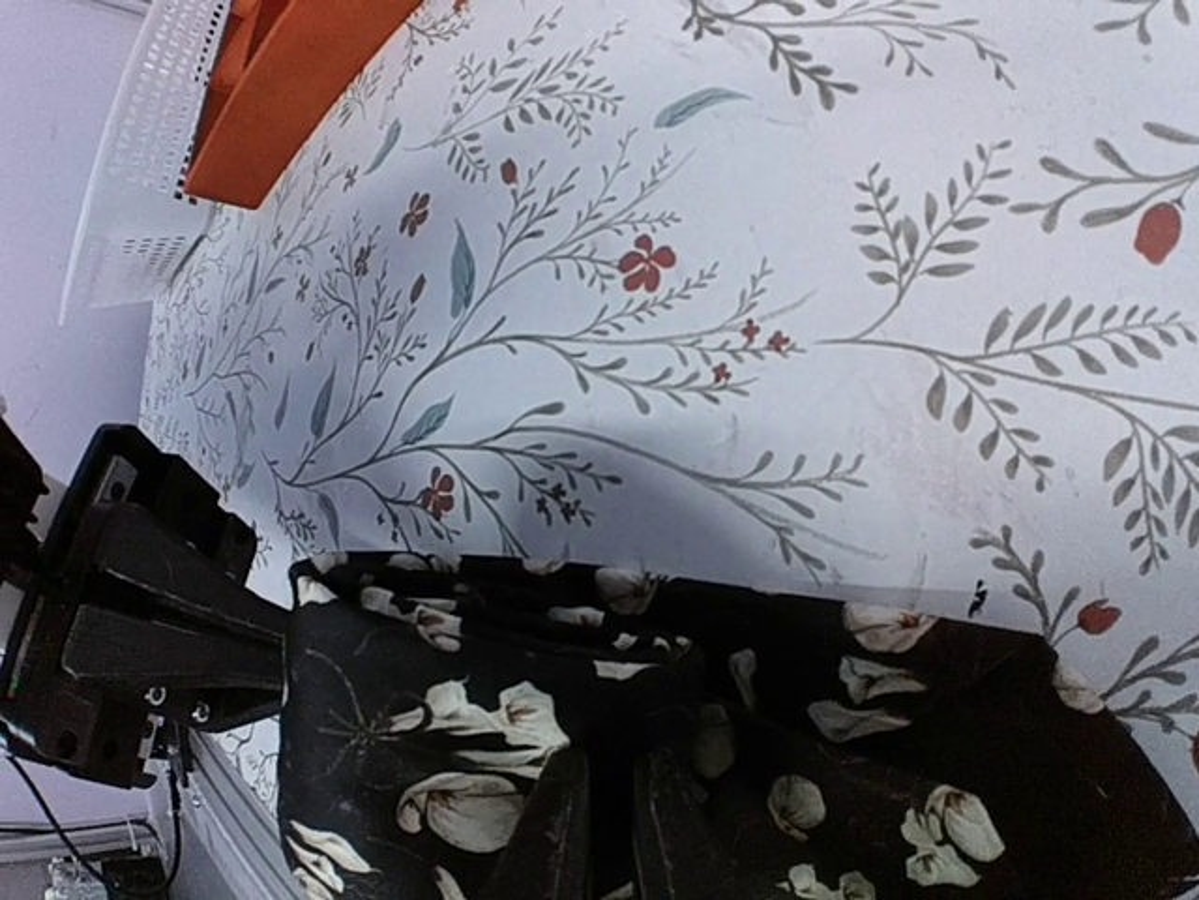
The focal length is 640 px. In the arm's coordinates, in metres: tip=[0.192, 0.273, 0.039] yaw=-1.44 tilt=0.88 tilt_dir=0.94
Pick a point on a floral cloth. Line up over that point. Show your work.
Floral cloth: at (746, 745)
Spot straight below the gripper: (712, 726)
Offset right in the image: about 0.013 m
Offset up in the image: about 0.001 m
Image right, in the arm's axes = (cos(yaw), sin(yaw)) = (cos(-1.44), sin(-1.44)) = (0.130, -0.991)
Image up, in the arm's axes = (-sin(yaw), cos(yaw)) = (0.991, 0.130)
Move = offset right * image right + offset up * image up = 0.013 * (0.130, -0.991) + 0.001 * (0.991, 0.130) = (0.003, -0.013) m
New position = tip + move = (0.192, 0.273) + (0.003, -0.013) = (0.195, 0.260) m
Distance to move = sqrt(0.003^2 + (-0.013)^2) = 0.013 m
Lined up already (within 0.02 m)? 0.013 < 0.02, so yes
